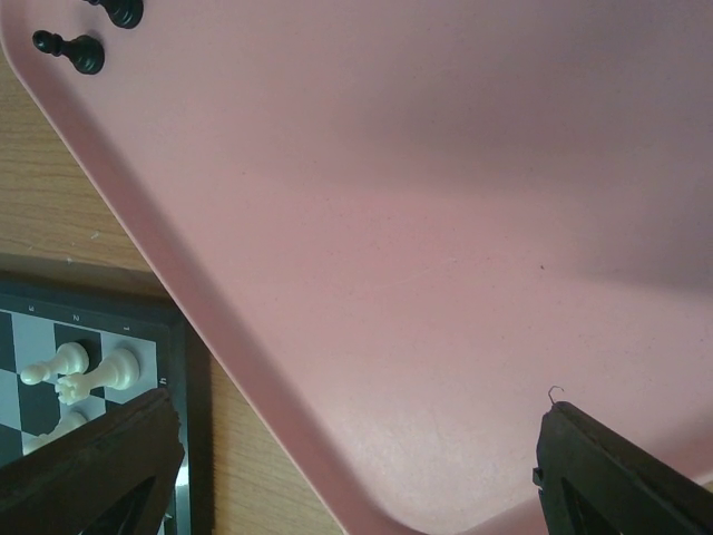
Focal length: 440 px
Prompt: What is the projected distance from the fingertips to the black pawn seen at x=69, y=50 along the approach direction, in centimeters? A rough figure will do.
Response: 13 centimeters

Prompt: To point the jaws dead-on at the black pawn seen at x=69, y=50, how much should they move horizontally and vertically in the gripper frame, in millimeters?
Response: left by 123 millimeters, up by 75 millimeters

